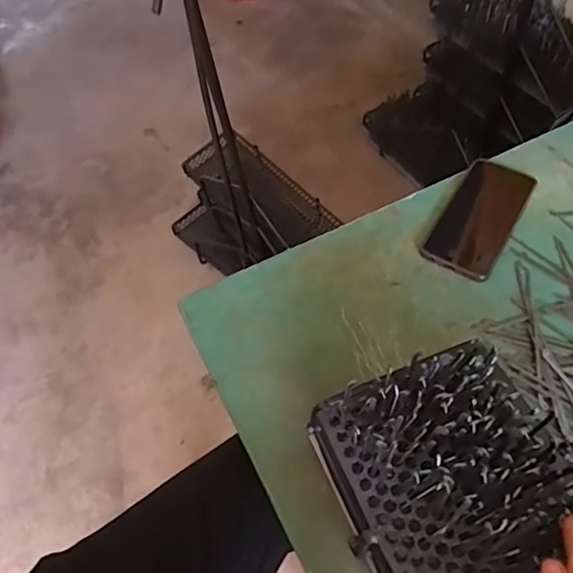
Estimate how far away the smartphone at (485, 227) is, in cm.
58.7
